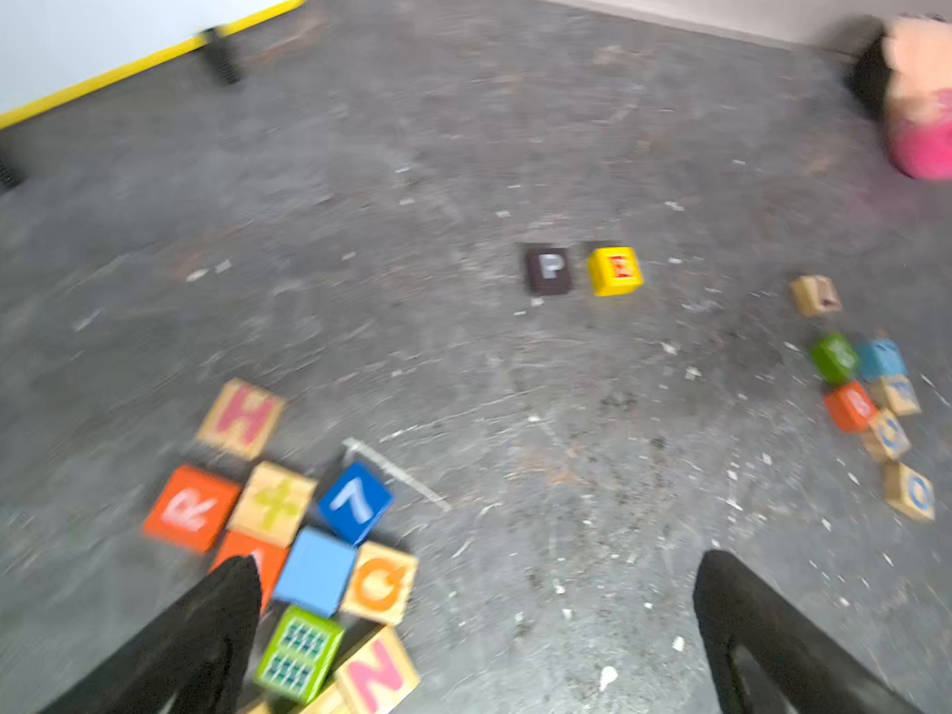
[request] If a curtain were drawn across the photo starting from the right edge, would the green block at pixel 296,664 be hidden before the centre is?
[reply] No
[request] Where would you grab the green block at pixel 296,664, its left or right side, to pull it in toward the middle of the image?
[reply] Right
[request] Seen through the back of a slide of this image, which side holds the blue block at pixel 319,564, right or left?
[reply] Right
